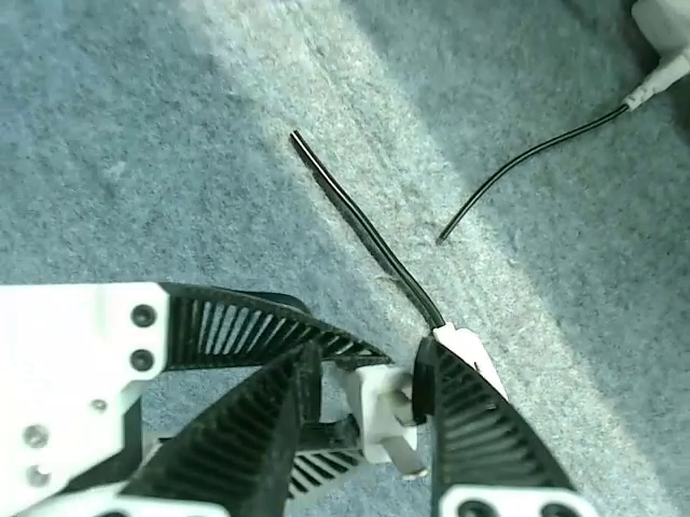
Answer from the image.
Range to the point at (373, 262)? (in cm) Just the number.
26.7
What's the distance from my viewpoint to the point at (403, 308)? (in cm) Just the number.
27.2
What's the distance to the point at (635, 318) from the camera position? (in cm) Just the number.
29.5
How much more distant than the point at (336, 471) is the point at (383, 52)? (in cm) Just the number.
11.9
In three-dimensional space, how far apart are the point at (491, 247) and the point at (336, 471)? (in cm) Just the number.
17.5
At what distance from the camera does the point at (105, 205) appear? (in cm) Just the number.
24.7
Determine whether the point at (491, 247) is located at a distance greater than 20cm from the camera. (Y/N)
Y
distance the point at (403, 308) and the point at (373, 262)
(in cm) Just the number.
3.2
